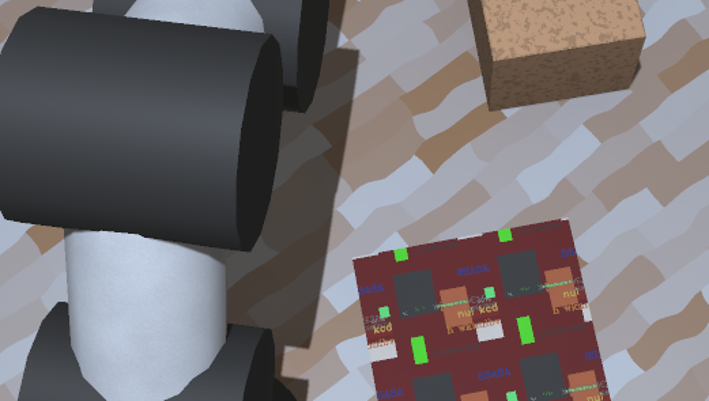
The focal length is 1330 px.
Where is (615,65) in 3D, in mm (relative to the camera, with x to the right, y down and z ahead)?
(140, -72, 711)

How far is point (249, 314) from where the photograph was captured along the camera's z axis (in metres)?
0.720

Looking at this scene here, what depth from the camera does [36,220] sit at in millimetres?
454

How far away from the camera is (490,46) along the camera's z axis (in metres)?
0.684

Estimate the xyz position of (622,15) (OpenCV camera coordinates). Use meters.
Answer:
(0.138, -0.096, 0.684)

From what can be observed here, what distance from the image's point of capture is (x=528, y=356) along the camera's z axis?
27.31 inches

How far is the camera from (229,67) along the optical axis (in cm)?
43.1

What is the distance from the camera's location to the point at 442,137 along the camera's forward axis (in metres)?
0.745

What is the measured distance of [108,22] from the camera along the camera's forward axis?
0.450 m

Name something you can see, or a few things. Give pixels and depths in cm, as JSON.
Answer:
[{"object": "box", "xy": [551, 3], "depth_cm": 68.9}]

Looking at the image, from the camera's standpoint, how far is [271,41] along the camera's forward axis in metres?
0.454
